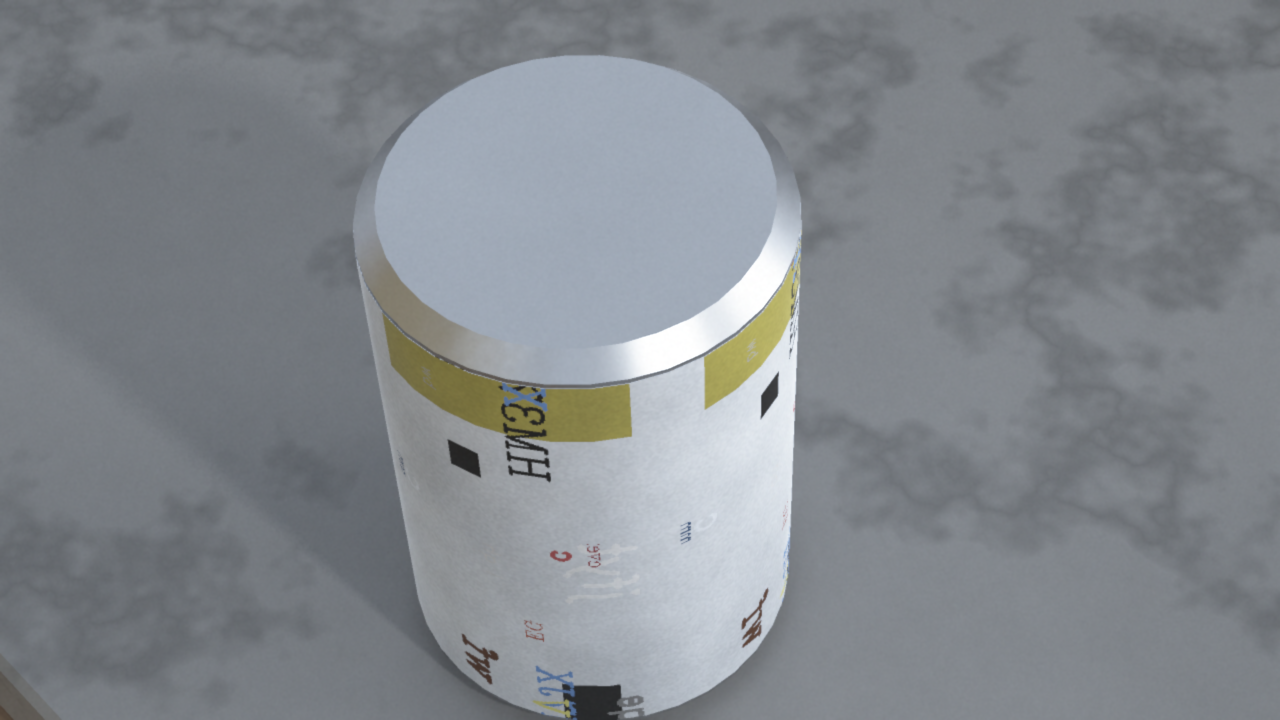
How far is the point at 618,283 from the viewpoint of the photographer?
1.206 feet

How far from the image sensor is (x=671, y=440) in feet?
1.232

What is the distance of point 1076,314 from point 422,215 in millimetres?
182

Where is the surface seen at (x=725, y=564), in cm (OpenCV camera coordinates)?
(1.5, 3.6, 41.3)

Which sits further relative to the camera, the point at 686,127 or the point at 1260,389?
the point at 1260,389

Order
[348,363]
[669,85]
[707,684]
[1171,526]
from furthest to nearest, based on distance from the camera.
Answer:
1. [348,363]
2. [1171,526]
3. [707,684]
4. [669,85]

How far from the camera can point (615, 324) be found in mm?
362

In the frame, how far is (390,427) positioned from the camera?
406mm

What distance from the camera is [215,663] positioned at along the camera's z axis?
454mm

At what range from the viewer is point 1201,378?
0.492 metres

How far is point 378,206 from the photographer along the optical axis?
0.380m

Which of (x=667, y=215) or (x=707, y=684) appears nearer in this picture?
(x=667, y=215)

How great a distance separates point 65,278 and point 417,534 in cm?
14.0

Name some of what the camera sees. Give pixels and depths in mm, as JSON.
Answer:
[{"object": "can", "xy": [588, 377], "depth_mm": 360}]

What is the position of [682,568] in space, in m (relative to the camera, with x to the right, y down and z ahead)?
(0.007, 0.036, 0.405)

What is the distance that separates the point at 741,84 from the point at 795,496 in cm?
12.1

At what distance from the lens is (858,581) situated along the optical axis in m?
0.462

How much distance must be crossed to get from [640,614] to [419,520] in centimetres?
4.3
